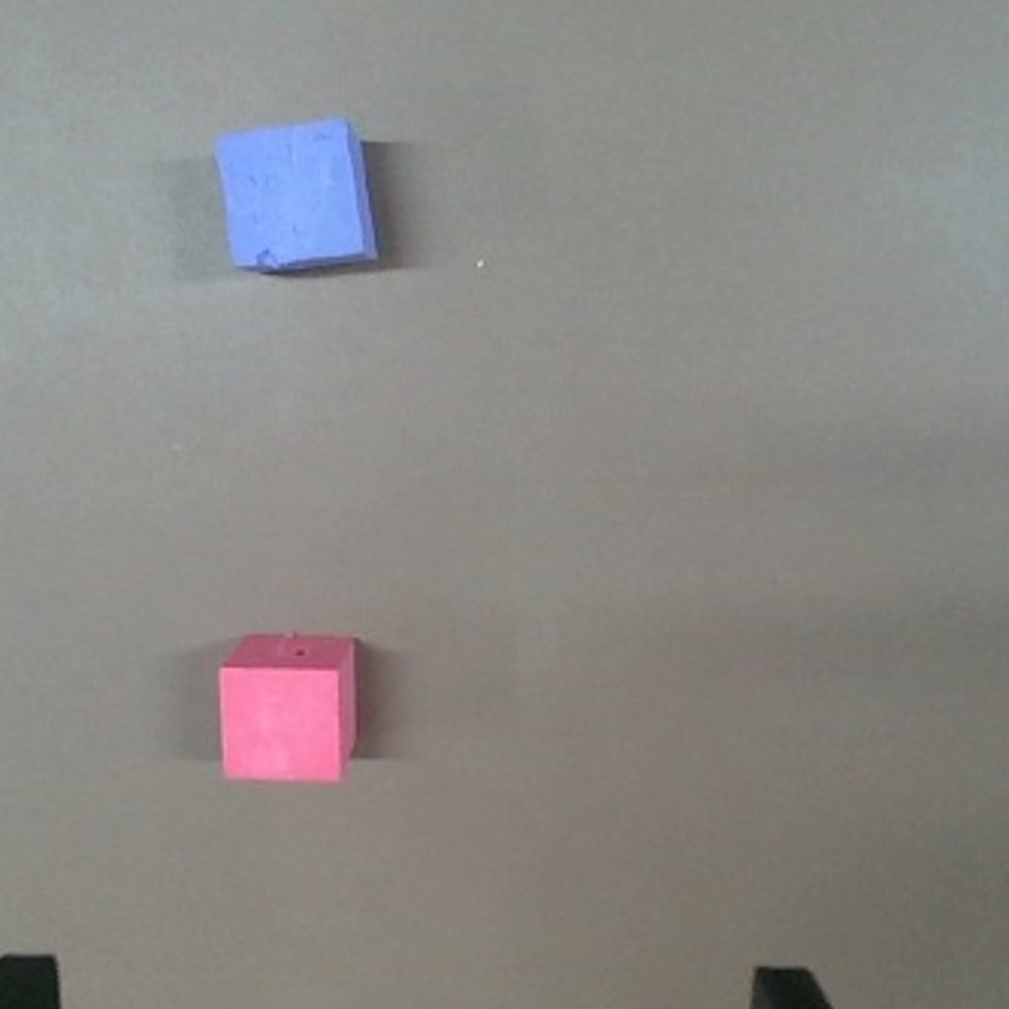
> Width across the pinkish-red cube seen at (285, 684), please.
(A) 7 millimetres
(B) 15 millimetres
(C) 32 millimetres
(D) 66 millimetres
D
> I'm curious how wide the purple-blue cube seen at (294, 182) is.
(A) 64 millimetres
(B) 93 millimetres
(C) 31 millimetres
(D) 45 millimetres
A
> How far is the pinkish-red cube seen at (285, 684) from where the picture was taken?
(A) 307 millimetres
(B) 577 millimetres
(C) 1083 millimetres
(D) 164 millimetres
B
